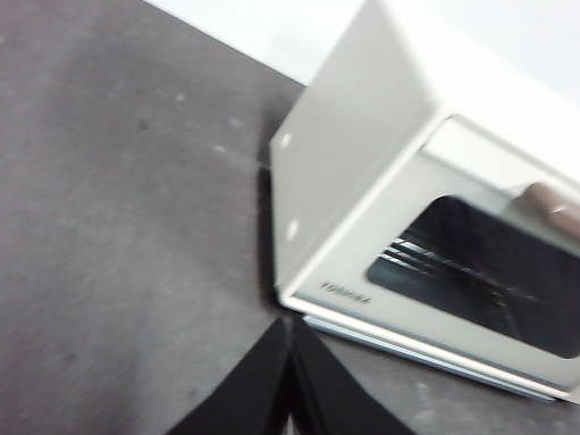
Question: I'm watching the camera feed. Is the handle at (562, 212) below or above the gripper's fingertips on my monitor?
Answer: Above

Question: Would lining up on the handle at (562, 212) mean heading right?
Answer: Yes

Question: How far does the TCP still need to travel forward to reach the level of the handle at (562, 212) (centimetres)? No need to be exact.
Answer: About 16 centimetres

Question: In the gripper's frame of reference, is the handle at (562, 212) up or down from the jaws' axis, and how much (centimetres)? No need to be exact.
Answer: Down by 3 centimetres

